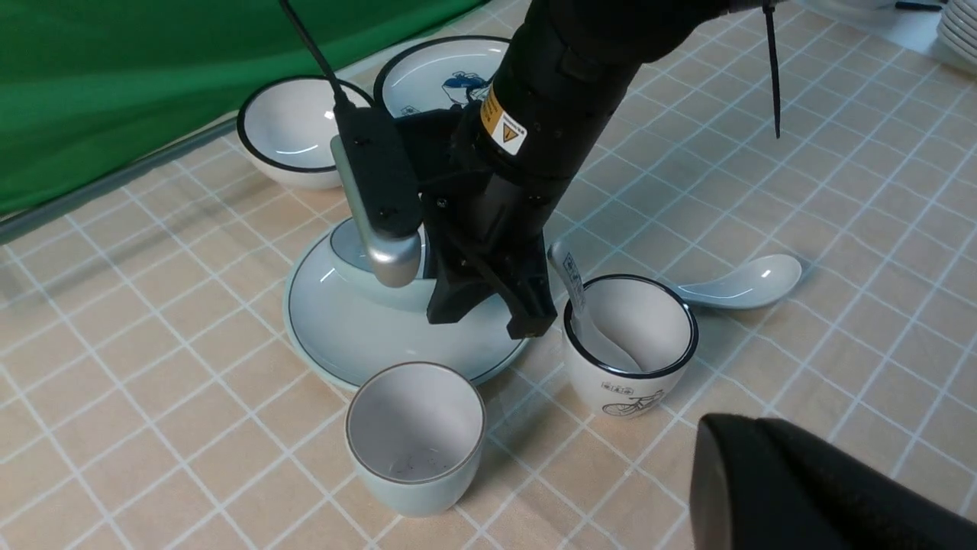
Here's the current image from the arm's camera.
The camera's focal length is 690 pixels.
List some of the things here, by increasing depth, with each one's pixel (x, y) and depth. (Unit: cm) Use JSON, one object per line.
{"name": "white spoon", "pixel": [559, 254], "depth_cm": 38.2}
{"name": "white cup", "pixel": [415, 431], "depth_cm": 40.8}
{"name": "white black-rimmed cup", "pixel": [642, 315], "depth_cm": 43.5}
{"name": "white plate", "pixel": [346, 338], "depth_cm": 47.0}
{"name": "white spoon", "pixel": [762, 282], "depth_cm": 50.8}
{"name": "white bowl", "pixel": [286, 127], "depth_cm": 58.0}
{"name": "white plate", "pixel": [440, 73], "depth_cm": 69.1}

